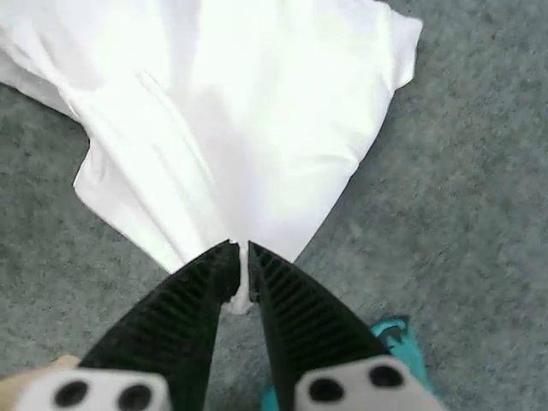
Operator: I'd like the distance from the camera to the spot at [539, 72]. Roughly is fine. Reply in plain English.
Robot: Its depth is about 11 inches.
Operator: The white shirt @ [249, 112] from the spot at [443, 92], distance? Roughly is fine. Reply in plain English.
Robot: I get 5 inches.
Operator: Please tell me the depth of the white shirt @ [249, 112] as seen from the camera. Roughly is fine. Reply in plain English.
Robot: I'd say 9 inches.
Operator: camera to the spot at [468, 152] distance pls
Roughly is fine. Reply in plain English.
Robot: Around 11 inches.
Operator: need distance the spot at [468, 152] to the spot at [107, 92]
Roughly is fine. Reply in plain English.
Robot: Somewhere around 9 inches.
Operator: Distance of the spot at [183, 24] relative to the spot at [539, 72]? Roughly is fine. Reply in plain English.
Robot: That's roughly 10 inches.
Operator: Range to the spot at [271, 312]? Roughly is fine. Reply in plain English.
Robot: Approximately 4 inches.
